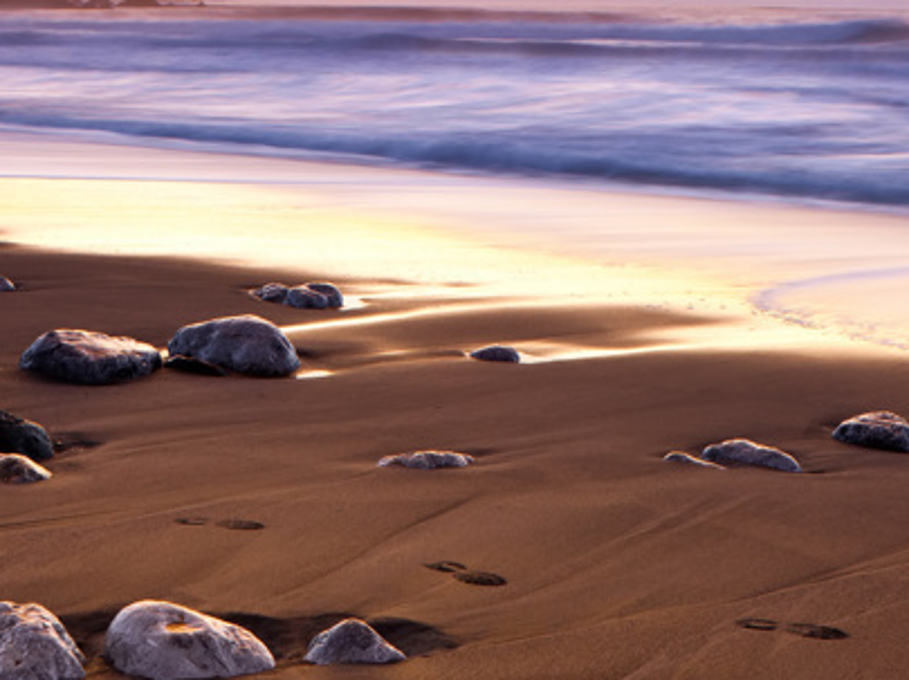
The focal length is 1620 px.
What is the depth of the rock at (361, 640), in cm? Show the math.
Edges: (305, 657), (406, 656)
Physical size ≈ 18.8 cm
Size in pixels = sqrt((406 - 305)^2 + (657 - 656)^2) = 101 px
Depth = focal length * physical size / size in pixels = 1620 * 18.8 / 101 = 301.5 cm
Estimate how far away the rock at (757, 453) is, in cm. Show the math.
Edges: (700, 452), (798, 461)
Physical size ≈ 28.1 cm
Size in pixels = sqrt((798 - 700)^2 + (461 - 452)^2) = 98 px
Depth = focal length * physical size / size in pixels = 1620 * 28.1 / 98 = 464.5 cm
